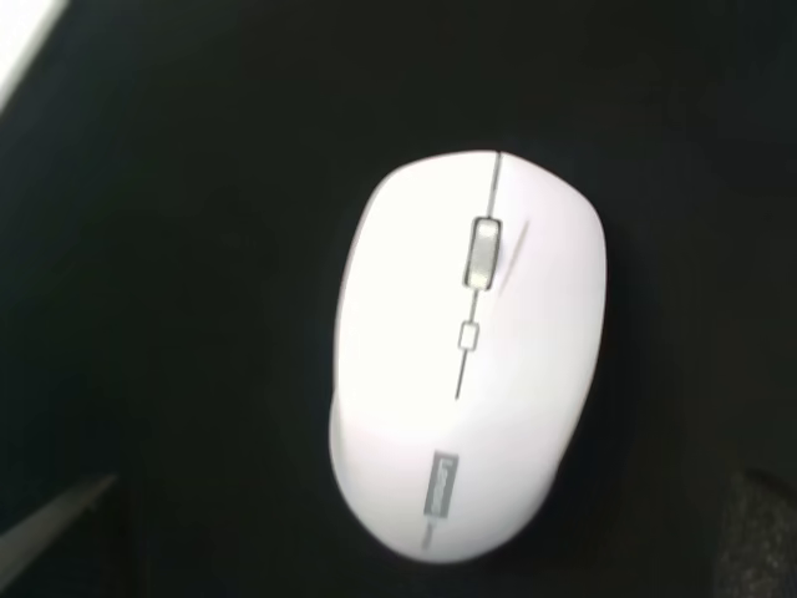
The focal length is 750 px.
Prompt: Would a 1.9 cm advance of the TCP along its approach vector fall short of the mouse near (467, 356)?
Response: yes

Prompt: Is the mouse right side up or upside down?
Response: The mouse is right side up, with its scroll wheel showing.

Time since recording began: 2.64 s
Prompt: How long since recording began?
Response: It has been 2.64 s since recording began.

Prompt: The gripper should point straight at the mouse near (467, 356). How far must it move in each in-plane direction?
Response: 1.0 cm to the right and 0.5 cm up

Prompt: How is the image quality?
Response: The image is soft and slightly blurry, with the mouse's white surface overexposed.

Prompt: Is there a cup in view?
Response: No, there isn't.

